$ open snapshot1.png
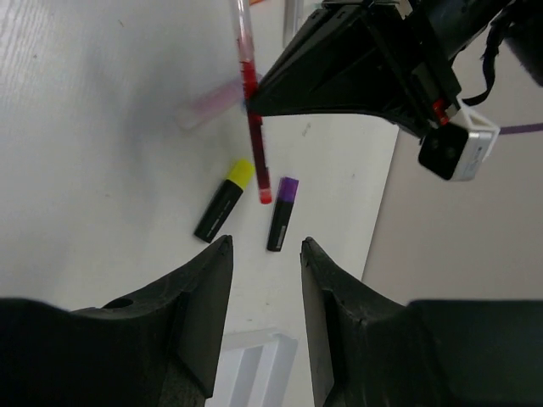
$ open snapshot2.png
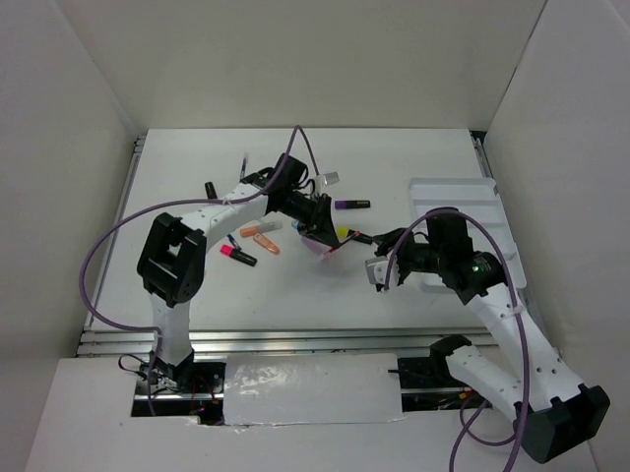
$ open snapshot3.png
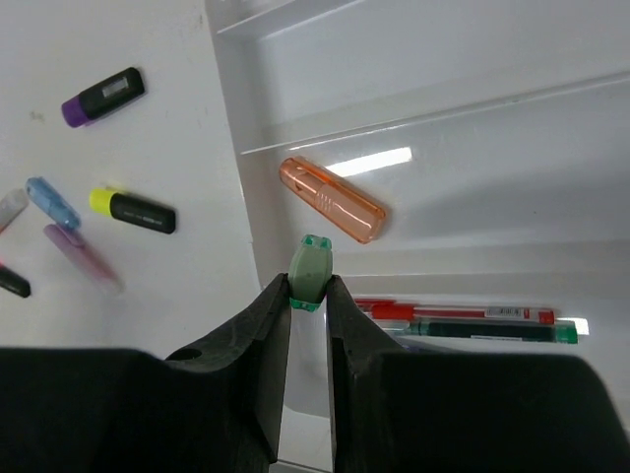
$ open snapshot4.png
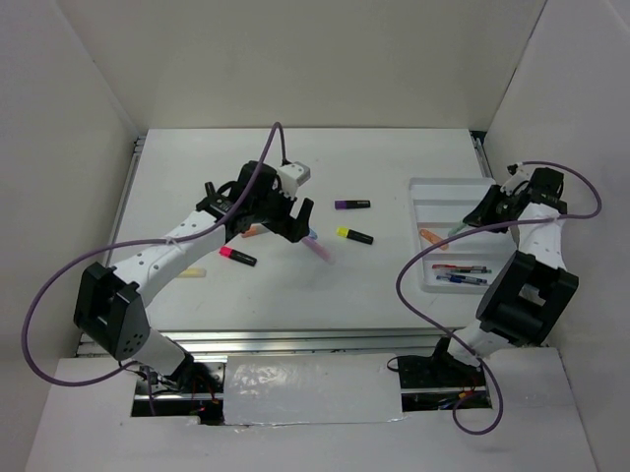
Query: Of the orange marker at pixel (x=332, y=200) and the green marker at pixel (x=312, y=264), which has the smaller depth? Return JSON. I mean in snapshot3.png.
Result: {"value": "green marker"}
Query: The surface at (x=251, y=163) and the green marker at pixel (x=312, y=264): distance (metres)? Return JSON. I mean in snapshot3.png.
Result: {"value_m": 0.16}
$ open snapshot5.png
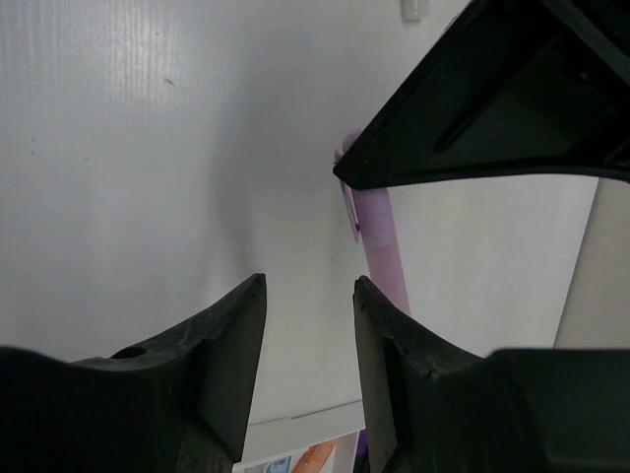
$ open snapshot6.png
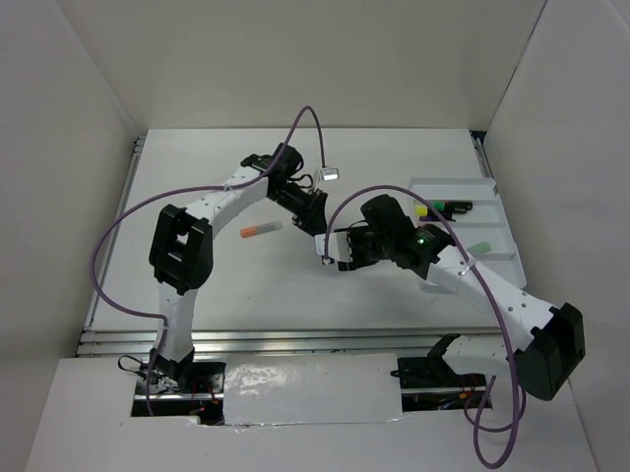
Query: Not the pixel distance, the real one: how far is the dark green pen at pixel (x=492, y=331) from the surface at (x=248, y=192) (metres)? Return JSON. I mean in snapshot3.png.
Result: {"value_m": 0.19}
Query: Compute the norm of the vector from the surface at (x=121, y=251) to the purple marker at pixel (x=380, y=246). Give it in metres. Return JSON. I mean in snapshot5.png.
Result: {"value_m": 0.20}
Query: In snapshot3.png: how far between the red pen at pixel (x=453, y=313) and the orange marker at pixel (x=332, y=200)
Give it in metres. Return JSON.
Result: {"value_m": 0.11}
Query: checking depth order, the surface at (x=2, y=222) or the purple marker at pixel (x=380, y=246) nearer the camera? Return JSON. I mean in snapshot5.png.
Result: {"value": "purple marker at pixel (x=380, y=246)"}
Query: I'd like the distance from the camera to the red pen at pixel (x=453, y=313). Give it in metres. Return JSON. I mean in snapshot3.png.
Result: {"value_m": 0.26}
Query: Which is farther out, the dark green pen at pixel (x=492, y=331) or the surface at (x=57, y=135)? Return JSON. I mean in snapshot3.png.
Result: {"value": "surface at (x=57, y=135)"}
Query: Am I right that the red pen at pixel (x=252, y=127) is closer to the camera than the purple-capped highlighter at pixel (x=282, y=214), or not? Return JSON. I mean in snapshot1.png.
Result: {"value": true}
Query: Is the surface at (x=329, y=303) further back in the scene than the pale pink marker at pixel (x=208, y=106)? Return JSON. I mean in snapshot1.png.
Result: {"value": false}
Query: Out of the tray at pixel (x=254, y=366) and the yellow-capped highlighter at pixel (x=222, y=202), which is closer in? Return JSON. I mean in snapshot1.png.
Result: {"value": "yellow-capped highlighter"}
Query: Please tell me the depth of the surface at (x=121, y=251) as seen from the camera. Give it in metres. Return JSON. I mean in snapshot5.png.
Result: {"value_m": 0.27}
